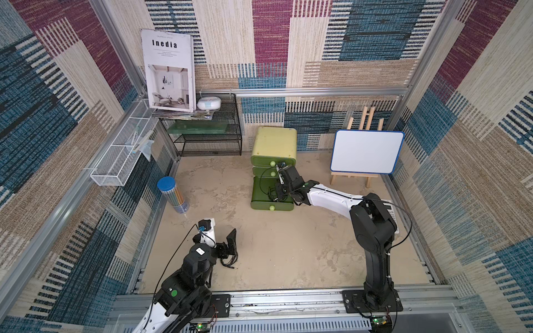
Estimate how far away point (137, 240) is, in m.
0.901
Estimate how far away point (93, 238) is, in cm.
68.3
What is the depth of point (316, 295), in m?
0.785
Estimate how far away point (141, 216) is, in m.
0.936
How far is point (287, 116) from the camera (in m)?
1.095
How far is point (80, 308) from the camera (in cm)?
63.0
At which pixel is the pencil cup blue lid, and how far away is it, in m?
(167, 185), 0.849 m
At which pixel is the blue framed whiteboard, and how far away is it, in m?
(349, 149), 0.980 m
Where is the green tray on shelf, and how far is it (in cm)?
(205, 127), 100.4 cm
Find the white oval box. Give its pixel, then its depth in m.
(210, 102), 0.877 m
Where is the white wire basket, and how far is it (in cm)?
(114, 169), 71.3 cm
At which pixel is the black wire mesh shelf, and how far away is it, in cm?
(212, 132), 95.8 cm
